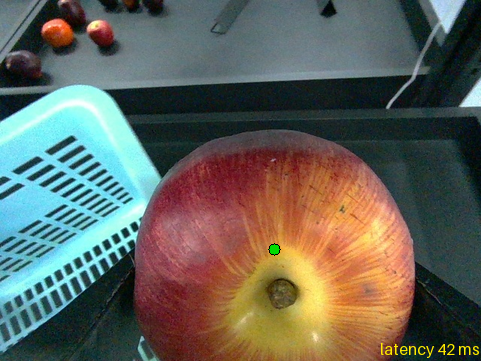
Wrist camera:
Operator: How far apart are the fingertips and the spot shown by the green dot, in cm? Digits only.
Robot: 3.9
